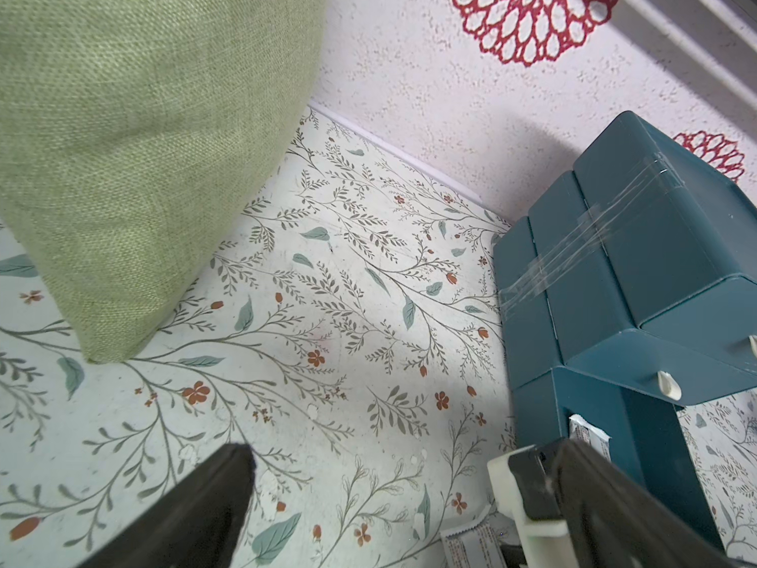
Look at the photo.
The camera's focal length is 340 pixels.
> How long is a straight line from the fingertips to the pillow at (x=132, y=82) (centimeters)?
18.3 cm
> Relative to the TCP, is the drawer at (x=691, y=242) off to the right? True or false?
true
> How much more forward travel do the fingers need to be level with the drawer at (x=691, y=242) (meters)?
0.172 m
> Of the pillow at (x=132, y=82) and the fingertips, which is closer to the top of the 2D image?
the pillow at (x=132, y=82)
